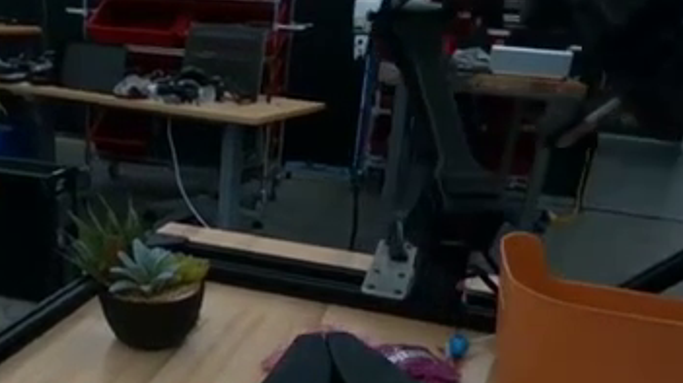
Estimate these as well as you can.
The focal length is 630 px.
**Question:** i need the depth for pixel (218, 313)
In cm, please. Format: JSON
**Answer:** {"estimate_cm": 66}

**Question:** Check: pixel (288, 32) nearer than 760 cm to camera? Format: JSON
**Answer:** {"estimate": true}

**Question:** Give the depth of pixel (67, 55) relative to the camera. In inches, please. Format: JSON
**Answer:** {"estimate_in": 115}

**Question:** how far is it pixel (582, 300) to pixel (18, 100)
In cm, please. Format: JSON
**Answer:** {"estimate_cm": 329}

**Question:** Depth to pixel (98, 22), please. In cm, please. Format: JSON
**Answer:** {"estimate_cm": 349}

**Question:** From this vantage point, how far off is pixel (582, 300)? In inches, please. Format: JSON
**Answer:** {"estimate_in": 25}

